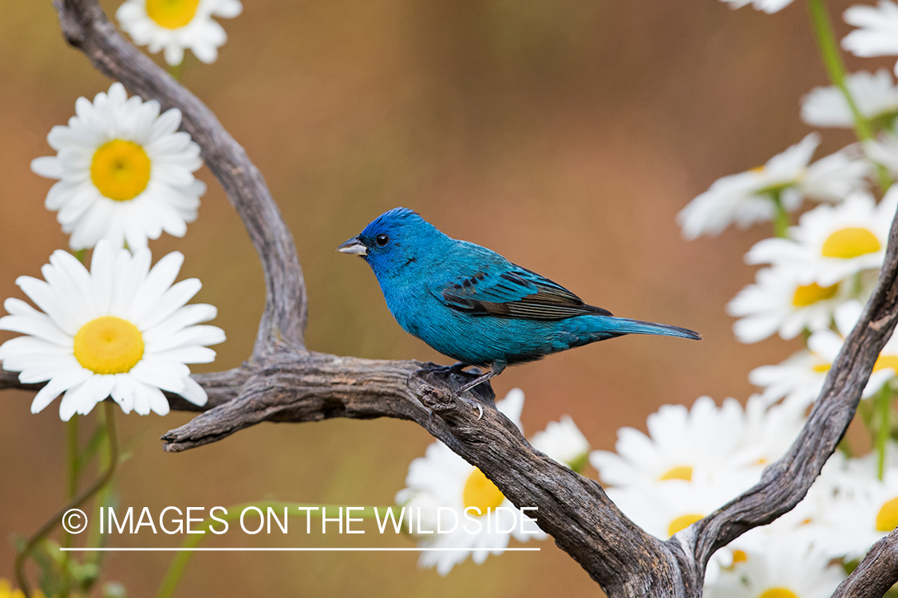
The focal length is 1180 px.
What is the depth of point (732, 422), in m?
0.39
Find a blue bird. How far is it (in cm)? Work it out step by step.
Location: (480, 300)
Edges: (337, 249), (701, 337)
Size in pixels = √((701 − 337)² + (337 − 249)²) = 374 px
True size ≈ 12.1 cm
Distance = focal length × true size ÷ size in pixels = 1180 × 12.1 ÷ 374 = 38.2 cm
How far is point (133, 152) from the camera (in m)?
0.39
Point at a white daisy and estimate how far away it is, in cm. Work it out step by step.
Location: (769, 182)
Edges: (677, 221), (864, 161)
Size in pixels = √((864 − 677)² + (221 − 161)²) = 196 px
True size ≈ 7.5 cm
Distance = focal length × true size ÷ size in pixels = 1180 × 7.5 ÷ 196 = 45.2 cm
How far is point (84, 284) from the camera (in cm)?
34.4
